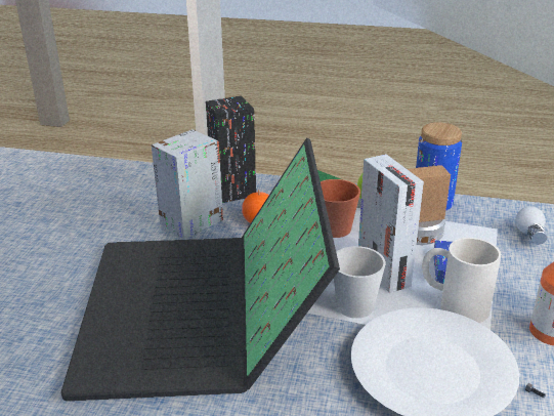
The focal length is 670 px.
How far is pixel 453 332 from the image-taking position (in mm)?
918

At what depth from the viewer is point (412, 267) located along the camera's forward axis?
3.286 ft

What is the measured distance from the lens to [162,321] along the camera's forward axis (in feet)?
3.084

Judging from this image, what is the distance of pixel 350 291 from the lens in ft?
3.047

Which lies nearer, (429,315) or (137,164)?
(429,315)

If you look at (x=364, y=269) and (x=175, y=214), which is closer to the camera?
(x=364, y=269)

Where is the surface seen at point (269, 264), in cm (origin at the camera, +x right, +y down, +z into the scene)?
(-1.0, 7.9, 93.6)

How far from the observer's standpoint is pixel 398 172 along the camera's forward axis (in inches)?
37.42

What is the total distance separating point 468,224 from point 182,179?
49.9 cm

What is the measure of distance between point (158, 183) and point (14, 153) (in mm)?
472

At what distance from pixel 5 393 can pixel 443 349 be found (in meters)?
0.565

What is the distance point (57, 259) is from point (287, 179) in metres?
0.396

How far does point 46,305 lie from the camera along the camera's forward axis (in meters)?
0.990

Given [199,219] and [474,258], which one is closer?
[474,258]

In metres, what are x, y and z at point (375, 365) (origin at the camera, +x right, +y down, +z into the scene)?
(0.126, 0.202, 0.866)

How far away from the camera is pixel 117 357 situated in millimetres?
879

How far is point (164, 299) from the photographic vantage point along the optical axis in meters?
0.981
